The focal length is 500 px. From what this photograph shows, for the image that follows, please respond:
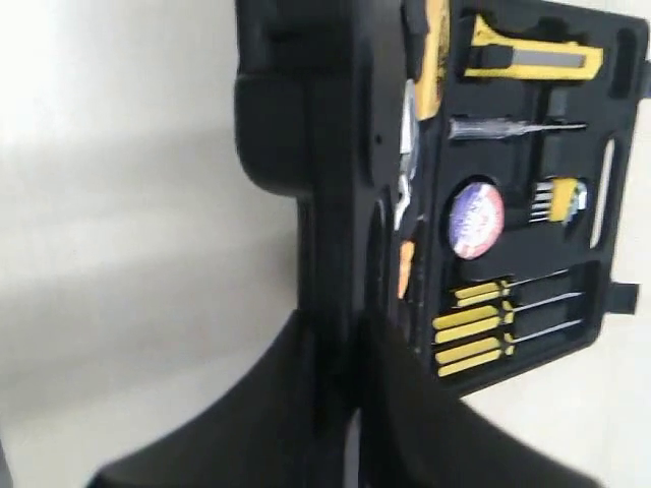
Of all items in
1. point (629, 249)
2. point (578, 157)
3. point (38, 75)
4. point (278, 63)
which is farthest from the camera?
point (629, 249)

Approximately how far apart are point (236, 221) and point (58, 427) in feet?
0.44

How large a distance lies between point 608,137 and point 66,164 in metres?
0.32

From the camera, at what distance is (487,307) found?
32.2 centimetres

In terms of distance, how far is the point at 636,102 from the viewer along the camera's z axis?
33.2 cm

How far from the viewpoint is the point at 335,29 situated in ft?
0.29

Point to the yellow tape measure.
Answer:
(435,51)

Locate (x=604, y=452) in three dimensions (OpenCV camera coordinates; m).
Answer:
(0.326, 0.267, 0.588)

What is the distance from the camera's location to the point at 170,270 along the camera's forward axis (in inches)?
10.35

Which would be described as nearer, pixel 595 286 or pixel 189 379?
pixel 189 379

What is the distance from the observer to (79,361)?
250 millimetres

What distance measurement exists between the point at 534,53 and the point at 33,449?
0.34m

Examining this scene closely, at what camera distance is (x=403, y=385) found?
8.3 cm

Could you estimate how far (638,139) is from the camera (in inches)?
19.10

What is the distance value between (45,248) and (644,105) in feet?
1.69

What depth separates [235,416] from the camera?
0.07 metres

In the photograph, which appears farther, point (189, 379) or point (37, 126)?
point (189, 379)

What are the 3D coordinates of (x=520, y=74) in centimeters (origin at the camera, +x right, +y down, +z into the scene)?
(11.2, -8.5, 28.9)
